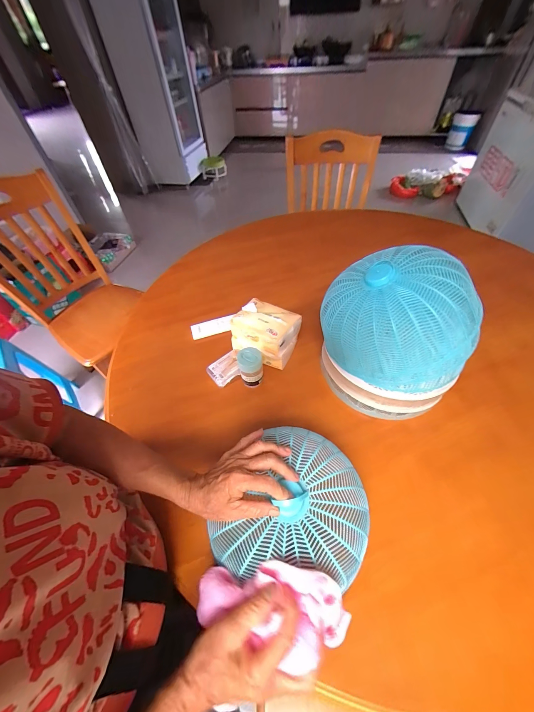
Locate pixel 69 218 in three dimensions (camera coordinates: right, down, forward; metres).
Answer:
(-0.896, -0.624, 1.206)

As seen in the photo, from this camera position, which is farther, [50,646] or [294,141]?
[294,141]

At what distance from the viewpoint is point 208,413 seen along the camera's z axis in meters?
0.53

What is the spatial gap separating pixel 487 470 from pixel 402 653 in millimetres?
287

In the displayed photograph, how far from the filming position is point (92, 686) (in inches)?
7.76

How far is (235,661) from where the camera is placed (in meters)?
0.24

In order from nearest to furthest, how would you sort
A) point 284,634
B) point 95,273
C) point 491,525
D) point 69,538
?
1. point 69,538
2. point 284,634
3. point 491,525
4. point 95,273

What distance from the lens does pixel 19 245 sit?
110.0cm

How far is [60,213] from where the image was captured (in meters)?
1.19

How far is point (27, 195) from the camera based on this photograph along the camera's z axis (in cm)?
101.6

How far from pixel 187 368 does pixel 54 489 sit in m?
0.38

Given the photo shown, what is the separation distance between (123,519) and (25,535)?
0.440ft

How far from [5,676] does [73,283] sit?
140.7 cm

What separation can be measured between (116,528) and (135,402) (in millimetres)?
302

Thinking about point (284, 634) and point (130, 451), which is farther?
point (130, 451)

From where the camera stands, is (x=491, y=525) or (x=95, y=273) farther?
(x=95, y=273)

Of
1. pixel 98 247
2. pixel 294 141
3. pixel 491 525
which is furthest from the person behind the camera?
pixel 98 247

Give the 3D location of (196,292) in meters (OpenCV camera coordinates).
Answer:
(-0.202, -0.182, 0.762)

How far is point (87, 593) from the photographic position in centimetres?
23.0

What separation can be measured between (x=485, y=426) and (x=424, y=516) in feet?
0.69

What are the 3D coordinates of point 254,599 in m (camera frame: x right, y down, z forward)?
(-0.013, 0.250, 0.272)

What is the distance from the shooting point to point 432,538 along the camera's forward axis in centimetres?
38.3

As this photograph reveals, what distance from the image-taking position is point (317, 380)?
54.0 centimetres
